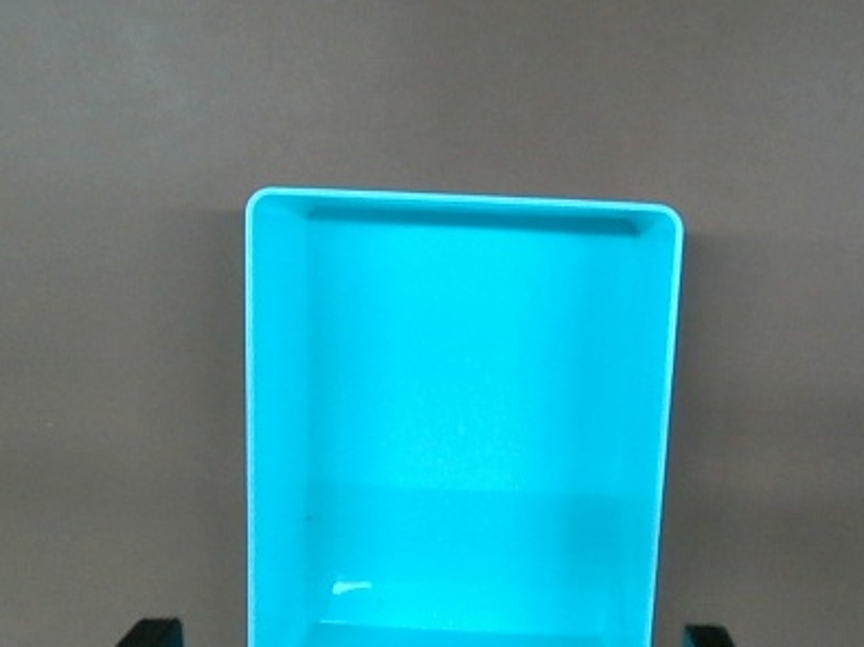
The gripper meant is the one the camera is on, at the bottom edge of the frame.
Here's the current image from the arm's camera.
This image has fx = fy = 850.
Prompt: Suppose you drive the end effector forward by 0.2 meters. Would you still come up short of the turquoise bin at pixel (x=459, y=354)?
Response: Yes.

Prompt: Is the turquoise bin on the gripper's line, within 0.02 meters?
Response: Yes.

